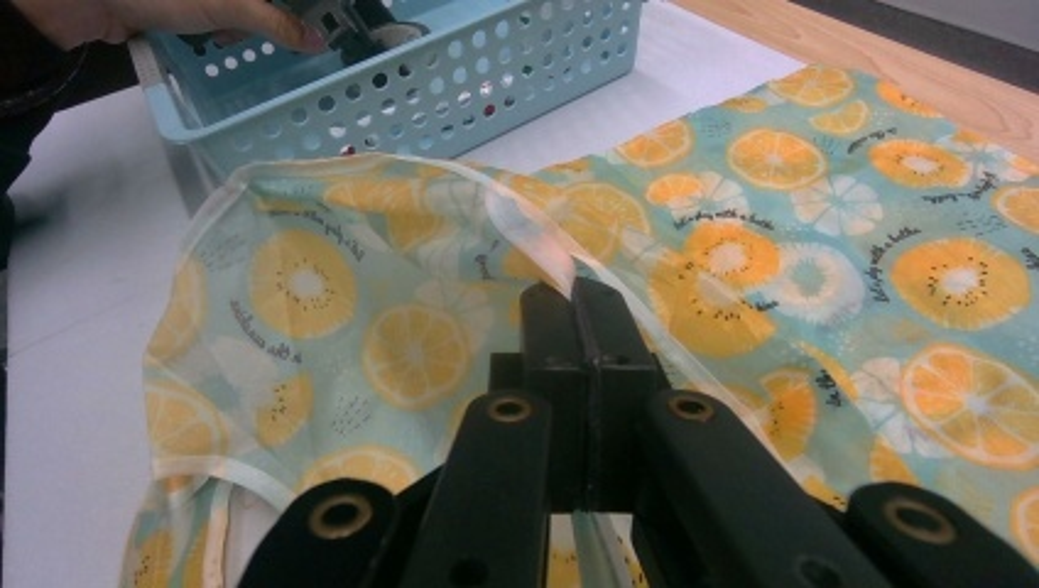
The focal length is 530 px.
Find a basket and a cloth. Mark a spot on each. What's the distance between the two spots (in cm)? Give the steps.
Basket: pixel (361, 109), depth: about 27.6 cm
Cloth: pixel (807, 226), depth: about 26.4 cm
Offset in the image plane: about 23.4 cm
Depth offset = 27.6 - 26.4 = 1.2 cm
Distance = sqrt(offset in the image plane^2 + depth offset^2) = sqrt(23.4^2 + 1.2^2) = 23.4 cm
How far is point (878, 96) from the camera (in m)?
0.31
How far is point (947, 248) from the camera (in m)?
0.24
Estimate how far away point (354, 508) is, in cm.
6.3
